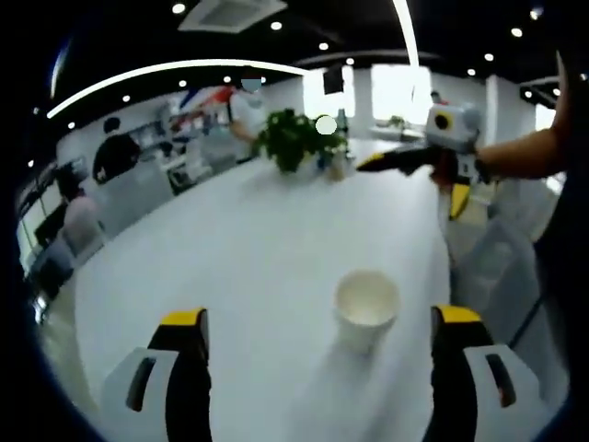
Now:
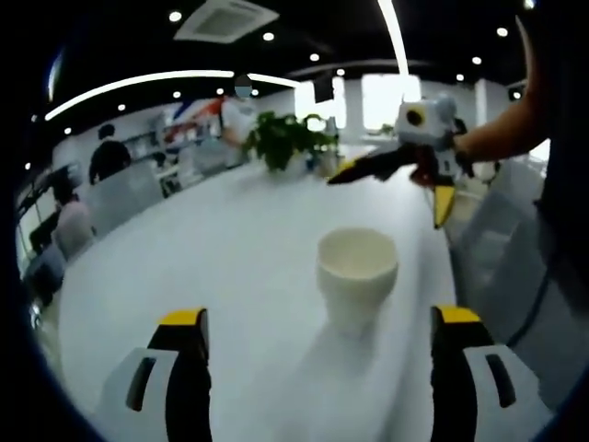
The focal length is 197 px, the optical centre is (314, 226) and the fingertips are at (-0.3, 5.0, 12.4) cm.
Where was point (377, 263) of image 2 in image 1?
[380, 307]
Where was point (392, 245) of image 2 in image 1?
[395, 287]
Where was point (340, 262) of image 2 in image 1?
[351, 305]
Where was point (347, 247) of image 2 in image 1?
[357, 289]
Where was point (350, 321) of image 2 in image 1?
[357, 341]
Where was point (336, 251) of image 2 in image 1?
[348, 293]
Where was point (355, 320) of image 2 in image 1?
[361, 341]
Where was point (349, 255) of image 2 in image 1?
[358, 298]
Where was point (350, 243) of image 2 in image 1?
[360, 285]
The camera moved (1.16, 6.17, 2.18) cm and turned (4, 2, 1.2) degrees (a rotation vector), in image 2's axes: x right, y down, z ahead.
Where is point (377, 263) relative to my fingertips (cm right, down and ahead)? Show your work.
In image 1: (380, 307)
Lens distortion: too large to triangulate
Depth ≈ 14.7 cm
Right of the camera ≈ 4.9 cm
Down from the camera ≈ 2.9 cm
From the fingertips = (right, down, depth) - fingertips = (4.9, 2.9, 14.7) - (-0.3, 5.0, 12.4) = (5.2, -2.1, 2.3) cm
Between the fingers? no
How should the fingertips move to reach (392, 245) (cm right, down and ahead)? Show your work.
In image 1: (395, 287)
Lens distortion: too large to triangulate
Depth ≈ 16.6 cm
Right of the camera ≈ 7.0 cm
Down from the camera ≈ 1.7 cm
From the fingertips = (right, down, depth) - fingertips = (7.0, 1.7, 16.6) - (-0.3, 5.0, 12.4) = (7.3, -3.3, 4.2) cm
Between the fingers? no
